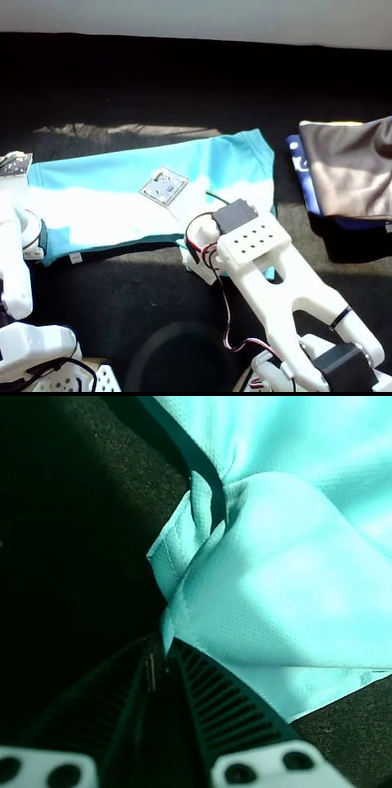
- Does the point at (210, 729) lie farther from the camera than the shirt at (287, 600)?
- Nope.
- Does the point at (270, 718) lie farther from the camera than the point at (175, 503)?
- Nope.
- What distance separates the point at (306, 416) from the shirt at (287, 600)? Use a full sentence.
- The direct distance between the point at (306, 416) and the shirt at (287, 600) works out to 7.1 cm.
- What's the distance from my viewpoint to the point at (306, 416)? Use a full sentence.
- From the lens, the point at (306, 416) is about 14.4 cm away.
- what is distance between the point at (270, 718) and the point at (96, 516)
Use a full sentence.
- The point at (270, 718) and the point at (96, 516) are 10.9 cm apart.
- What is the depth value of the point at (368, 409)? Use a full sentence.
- In camera coordinates, the point at (368, 409) has a depth of 14.7 cm.
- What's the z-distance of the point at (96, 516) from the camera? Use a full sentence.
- The z-distance from the camera to the point at (96, 516) is 15.7 cm.
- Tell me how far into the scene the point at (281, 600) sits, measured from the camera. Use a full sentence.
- The estimated depth of the point at (281, 600) from the camera is 15.2 cm.
